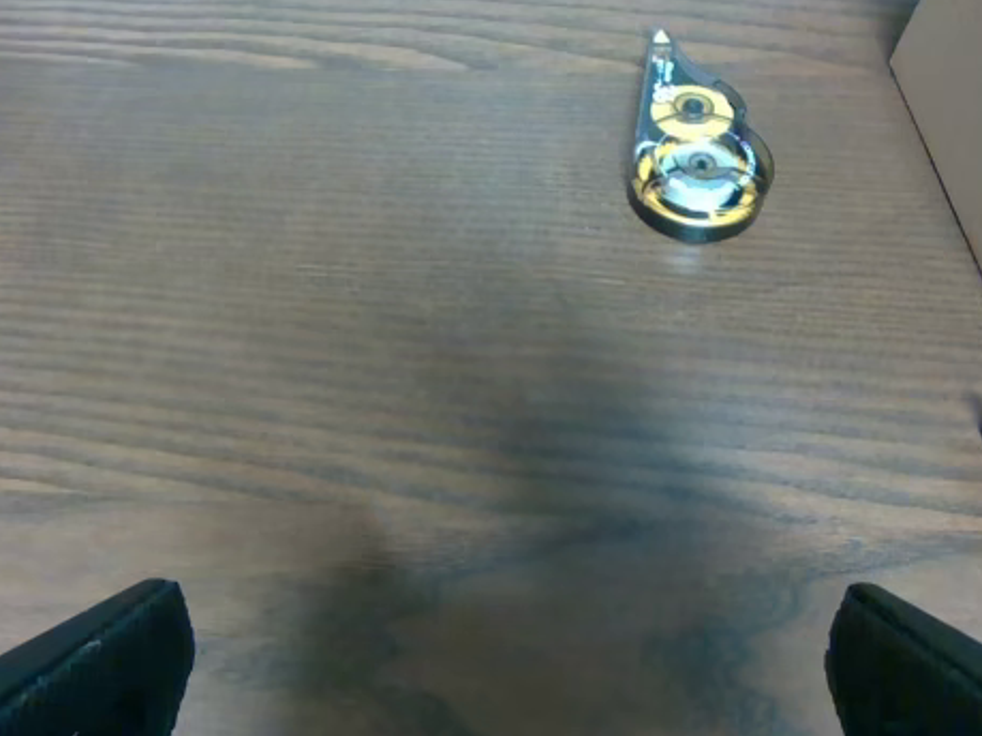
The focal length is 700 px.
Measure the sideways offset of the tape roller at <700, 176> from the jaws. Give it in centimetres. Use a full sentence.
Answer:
The off-center distance of the tape roller at <700, 176> from the gripper centerline is 6.4 centimetres right.
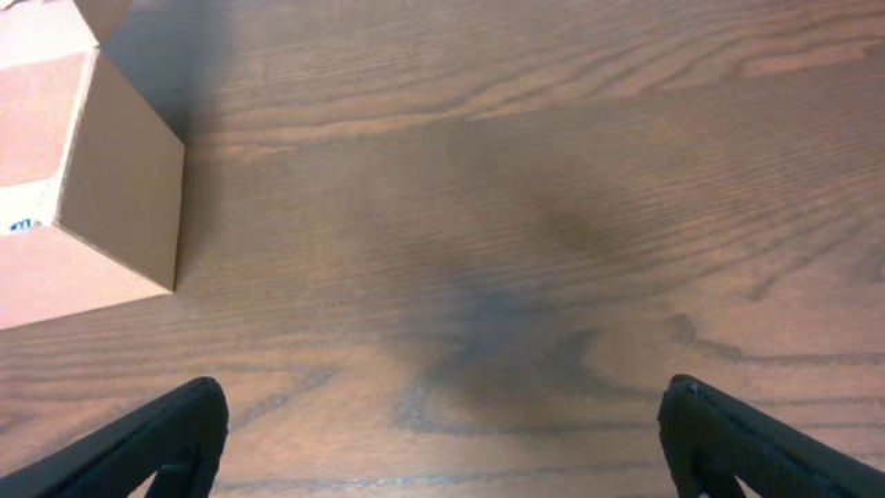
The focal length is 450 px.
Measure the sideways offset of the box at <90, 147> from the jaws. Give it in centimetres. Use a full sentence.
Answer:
The off-center distance of the box at <90, 147> from the gripper centerline is 20.1 centimetres left.
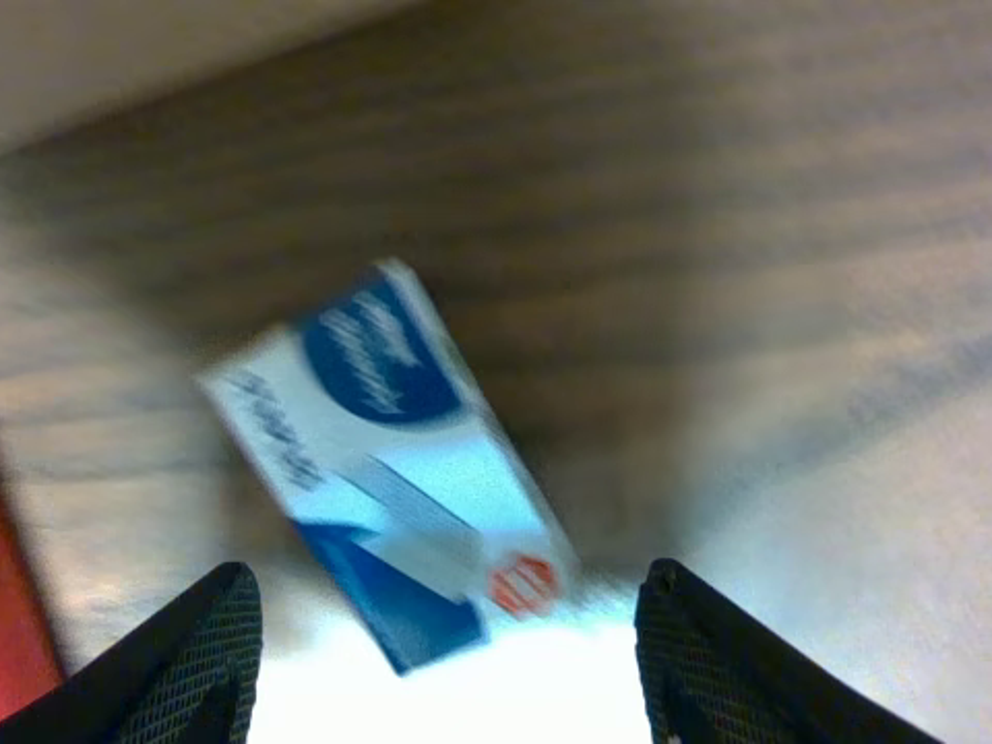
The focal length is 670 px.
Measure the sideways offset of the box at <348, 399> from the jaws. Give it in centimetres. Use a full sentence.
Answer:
The off-center distance of the box at <348, 399> from the gripper centerline is 1.2 centimetres left.
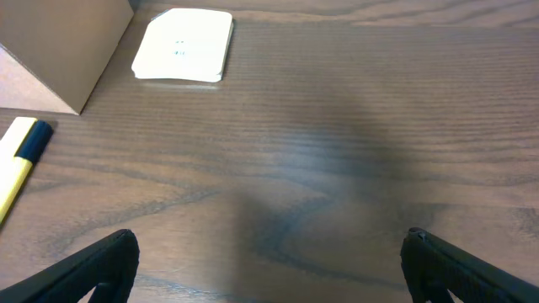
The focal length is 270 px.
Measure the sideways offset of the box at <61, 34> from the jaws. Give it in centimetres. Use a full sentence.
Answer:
The off-center distance of the box at <61, 34> from the gripper centerline is 15.0 centimetres left.
